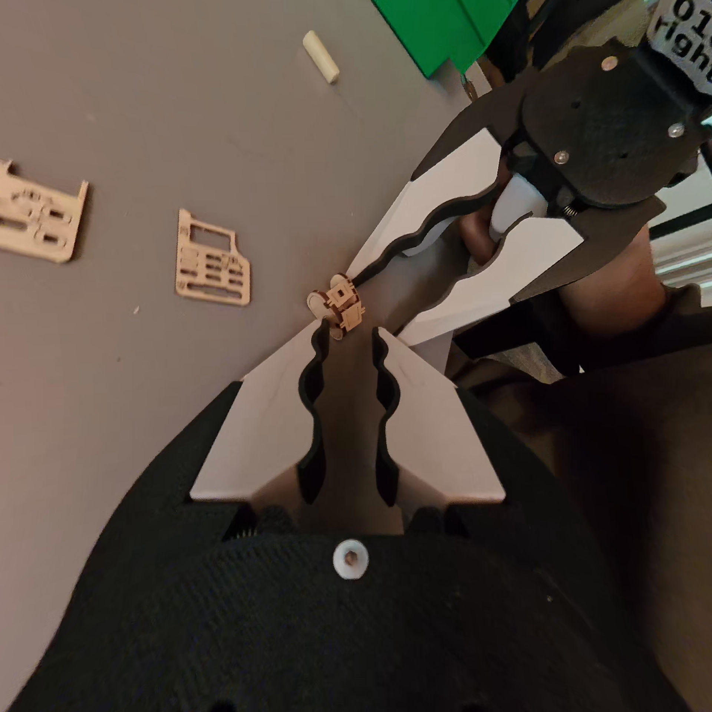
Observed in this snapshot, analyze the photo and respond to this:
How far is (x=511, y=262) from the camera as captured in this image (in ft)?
0.453

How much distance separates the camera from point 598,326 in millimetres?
281

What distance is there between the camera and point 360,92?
217 mm

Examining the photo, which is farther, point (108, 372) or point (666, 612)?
point (666, 612)

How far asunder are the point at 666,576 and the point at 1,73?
0.327 meters

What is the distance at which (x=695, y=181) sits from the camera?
77.22 inches

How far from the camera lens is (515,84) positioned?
138mm

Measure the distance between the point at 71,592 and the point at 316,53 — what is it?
28.1 centimetres

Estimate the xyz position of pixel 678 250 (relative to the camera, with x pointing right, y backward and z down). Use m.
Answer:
(2.312, -2.142, -0.757)

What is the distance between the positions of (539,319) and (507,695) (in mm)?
316

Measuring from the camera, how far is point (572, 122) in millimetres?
130

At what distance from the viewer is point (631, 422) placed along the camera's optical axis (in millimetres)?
195

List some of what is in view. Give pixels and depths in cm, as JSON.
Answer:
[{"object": "table", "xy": [193, 115], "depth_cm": 13.5}]

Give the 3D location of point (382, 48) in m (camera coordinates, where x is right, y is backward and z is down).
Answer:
(0.022, -0.247, -0.255)

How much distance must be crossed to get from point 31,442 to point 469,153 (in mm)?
199

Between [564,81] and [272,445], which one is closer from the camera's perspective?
[272,445]

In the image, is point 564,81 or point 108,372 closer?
point 108,372

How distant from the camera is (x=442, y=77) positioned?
311 millimetres
